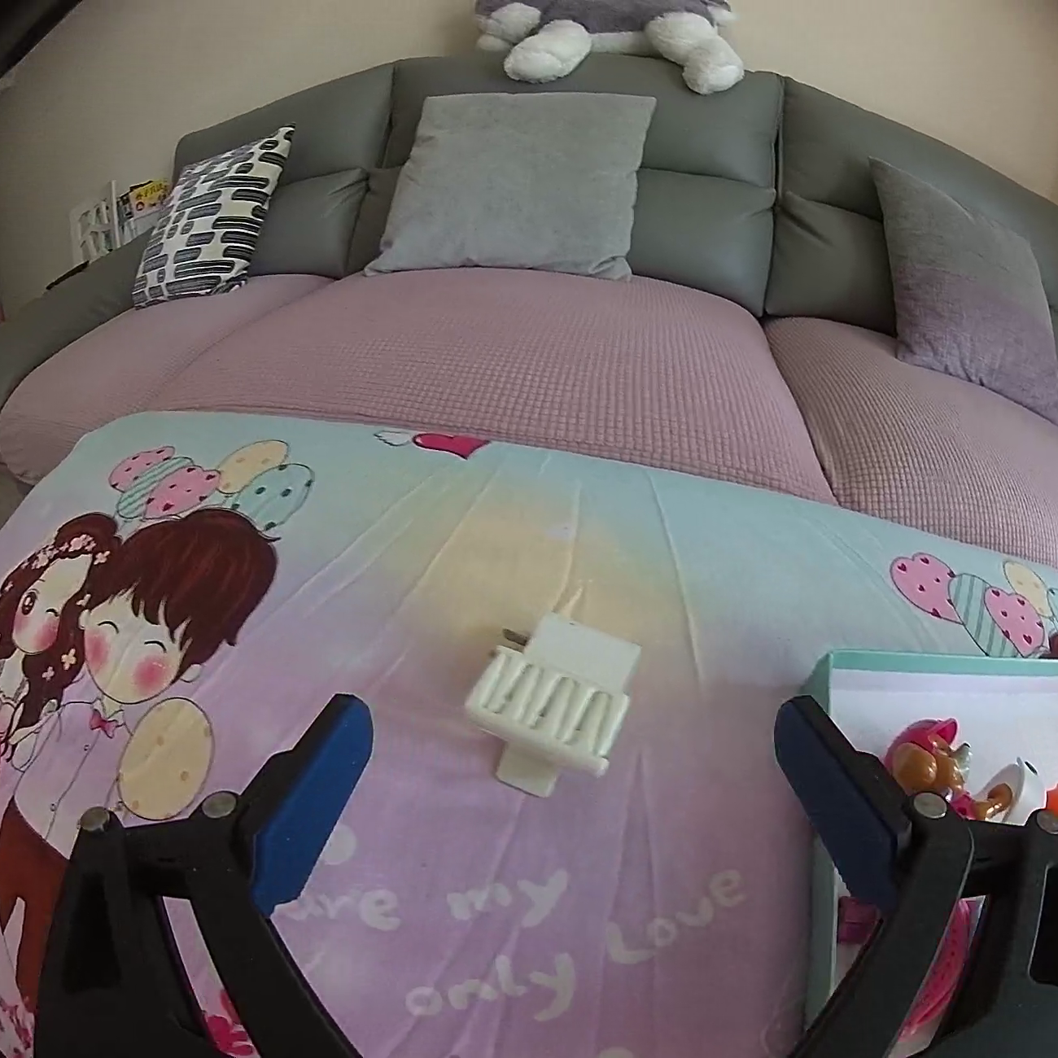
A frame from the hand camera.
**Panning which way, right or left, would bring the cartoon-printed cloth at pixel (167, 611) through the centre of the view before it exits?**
Left.

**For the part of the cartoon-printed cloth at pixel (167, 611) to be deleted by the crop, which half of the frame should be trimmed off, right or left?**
Left.

